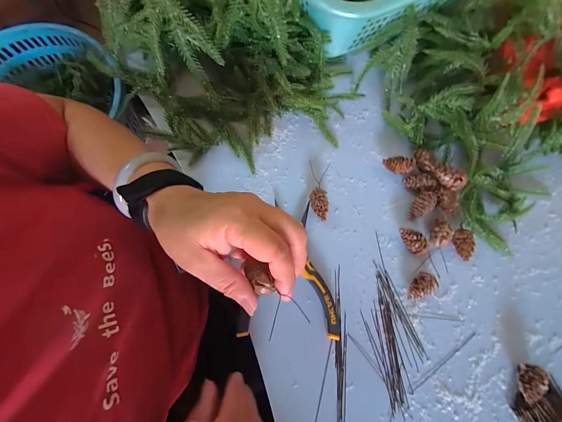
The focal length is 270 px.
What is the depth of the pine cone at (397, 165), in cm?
32.3
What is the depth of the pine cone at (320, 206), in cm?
31.1
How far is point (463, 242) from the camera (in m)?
0.295
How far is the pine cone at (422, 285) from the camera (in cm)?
29.6
